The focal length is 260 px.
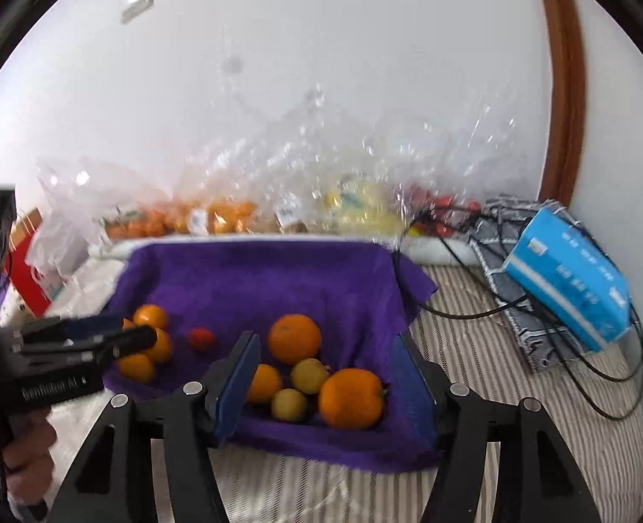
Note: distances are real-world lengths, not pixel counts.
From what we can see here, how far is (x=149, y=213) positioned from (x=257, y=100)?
0.946 feet

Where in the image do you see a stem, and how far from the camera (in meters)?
(385,391), 0.152 meters

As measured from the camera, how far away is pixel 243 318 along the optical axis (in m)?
0.254

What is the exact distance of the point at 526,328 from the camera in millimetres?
191

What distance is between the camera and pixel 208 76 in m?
0.338

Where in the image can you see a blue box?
(572, 273)

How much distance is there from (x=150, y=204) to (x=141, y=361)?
368 mm

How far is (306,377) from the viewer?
0.579ft

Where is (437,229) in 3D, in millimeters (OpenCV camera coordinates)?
(136, -39, 290)

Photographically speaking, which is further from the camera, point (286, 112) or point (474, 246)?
point (286, 112)

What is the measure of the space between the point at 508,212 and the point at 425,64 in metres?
0.266

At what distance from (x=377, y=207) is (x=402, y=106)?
0.689 ft

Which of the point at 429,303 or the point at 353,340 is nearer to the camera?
the point at 353,340

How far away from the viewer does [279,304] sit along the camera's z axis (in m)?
0.265

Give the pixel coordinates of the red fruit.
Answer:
[201, 339]

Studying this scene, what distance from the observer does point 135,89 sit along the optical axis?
33.8 cm

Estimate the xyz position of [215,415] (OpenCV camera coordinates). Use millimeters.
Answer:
(-30, 43, 61)

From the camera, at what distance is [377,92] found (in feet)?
1.129

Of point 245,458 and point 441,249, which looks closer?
point 245,458

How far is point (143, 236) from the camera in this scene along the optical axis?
40.5cm
